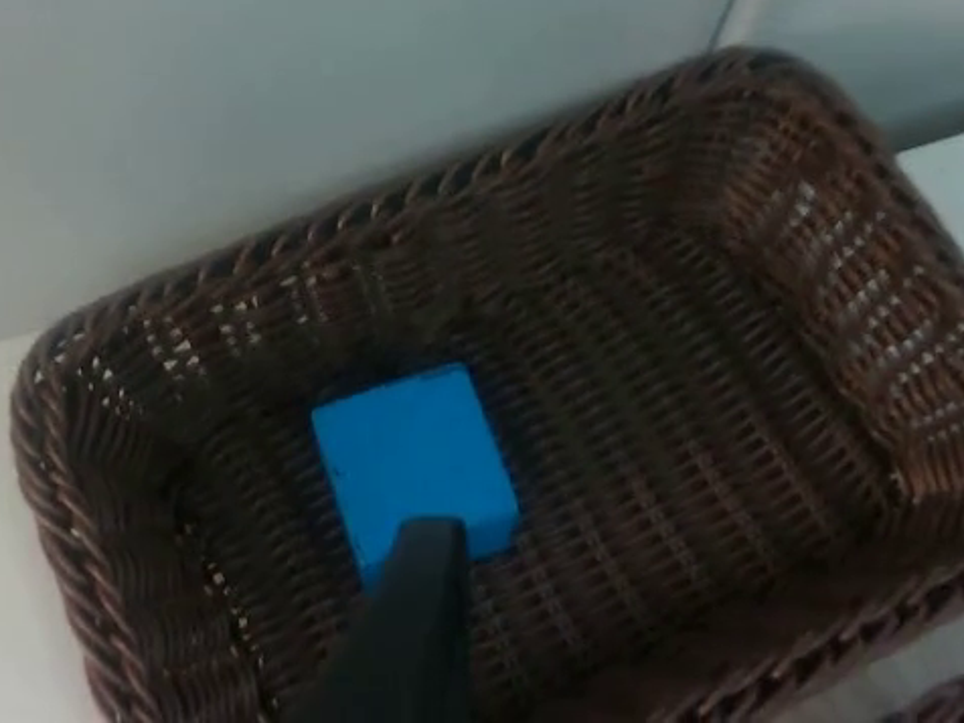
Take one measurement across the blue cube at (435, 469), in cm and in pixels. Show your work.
Real size ≈ 4.9 cm
Endpoints: (336, 502), (496, 450)
Apparent size = √((496 − 336)² + (502 − 450)²) = 168 px
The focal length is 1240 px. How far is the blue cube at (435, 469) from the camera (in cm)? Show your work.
Distance = focal length × real size / apparent size = 1240 × 4.9 / 168 = 36.2 cm
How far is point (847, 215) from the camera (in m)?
0.424
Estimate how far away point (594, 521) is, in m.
0.416
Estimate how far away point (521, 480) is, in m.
0.420
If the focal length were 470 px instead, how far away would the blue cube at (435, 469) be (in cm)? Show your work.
Distance = focal length × real size / apparent size = 470 × 4.9 / 168 = 13.7 cm
